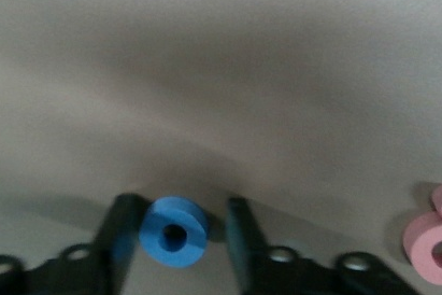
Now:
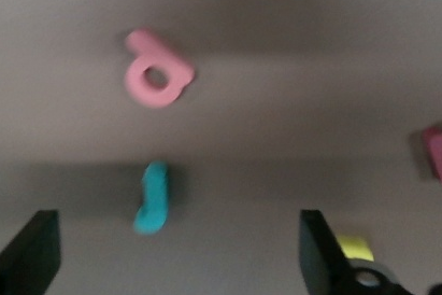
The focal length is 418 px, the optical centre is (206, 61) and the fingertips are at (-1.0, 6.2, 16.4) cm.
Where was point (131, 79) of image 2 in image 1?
[421, 243]
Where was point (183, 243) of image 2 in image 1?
out of view
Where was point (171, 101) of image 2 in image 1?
out of view
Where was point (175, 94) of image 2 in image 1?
out of view
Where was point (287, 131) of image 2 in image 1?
out of view
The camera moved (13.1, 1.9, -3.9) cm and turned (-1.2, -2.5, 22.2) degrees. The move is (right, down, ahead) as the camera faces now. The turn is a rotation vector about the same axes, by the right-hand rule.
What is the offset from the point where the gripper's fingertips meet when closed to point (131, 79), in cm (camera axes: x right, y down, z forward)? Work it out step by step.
In image 1: (421, 243)
Lens distortion: small
Without the rotation = (421, 243) rotated by (1.2, 2.5, -22.2) degrees = (496, 138)
Parallax in x = 496 - 131 = 365 px
Pixels from centre = 496 - 206 = 290 px
Depth = (focal length * move right - pixels from centre * move ahead) / parallax = (418 * 13.1 - 290 * (-3.9)) / 365 = (5475.8 - (-1131)) / 365 = 6606.8 / 365 = 18.1 cm
Right of the camera = (x - centre x) * depth / focal length = (131 - 206) * 18.1 / 418 = -3.2 cm
Down from the camera = (y - centre y) * depth / focal length = (79 - 61) * 18.1 / 418 = 0.8 cm
Offset = (right, down, depth) - fingertips = (-3.2, 0.8, 18.1) - (-1.0, 6.2, 16.4) = (-2.2, -5.4, 1.7) cm
Would closing now pinch that exact spot? no
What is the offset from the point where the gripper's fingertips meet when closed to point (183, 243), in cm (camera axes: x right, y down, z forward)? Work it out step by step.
In image 1: out of view, so can't triangulate
Estimated depth ≈ 21.2 cm
Right of the camera = (x - centre x) * depth / focal length = (183 - 206) * 21.2 / 418 = -1.2 cm
Down from the camera = (y - centre y) * depth / focal length = (243 - 61) * 21.2 / 418 = 9.2 cm
Offset = (right, down, depth) - fingertips = (-1.2, 9.2, 21.2) - (-1.0, 6.2, 16.4) = (-0.2, 3.0, 4.8) cm
Would closing now pinch that exact spot? no
